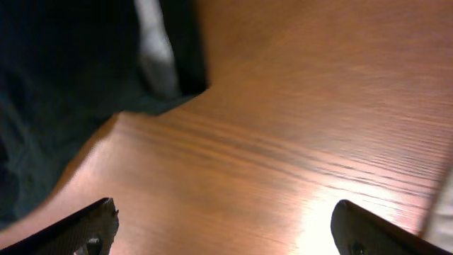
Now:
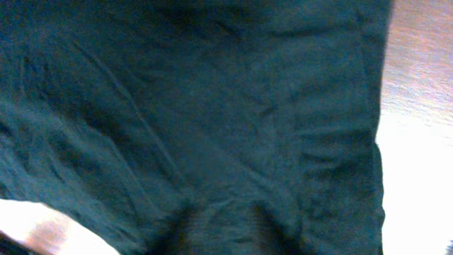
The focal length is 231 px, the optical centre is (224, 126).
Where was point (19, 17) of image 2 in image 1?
out of view
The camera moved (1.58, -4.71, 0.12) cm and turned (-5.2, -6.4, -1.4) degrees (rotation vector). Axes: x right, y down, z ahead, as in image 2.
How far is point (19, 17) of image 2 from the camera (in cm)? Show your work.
In image 1: out of view, so can't triangulate
Depth ≈ 22.2 cm
